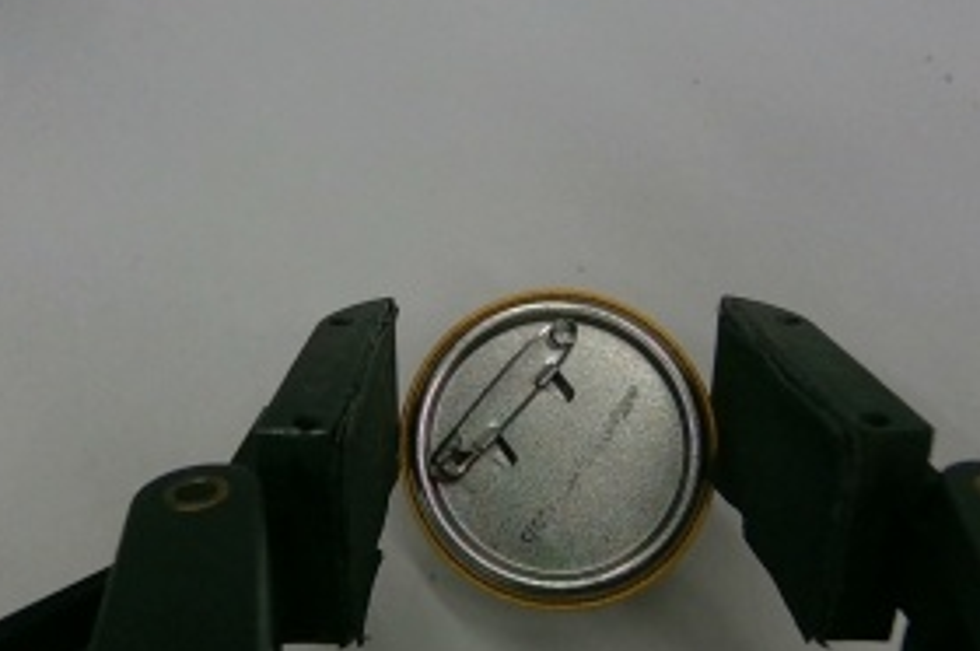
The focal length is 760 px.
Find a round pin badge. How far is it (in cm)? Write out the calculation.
Pixel: (558, 446)
Endpoints: (558, 292), (558, 607)
Span in the image = 607 − 292 = 315 px
Real span ≈ 3.7 cm
Depth = focal length × real span / span in the image = 760 × 3.7 / 315 = 8.9 cm
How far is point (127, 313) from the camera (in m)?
0.141
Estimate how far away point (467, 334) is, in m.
0.094
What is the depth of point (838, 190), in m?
0.150
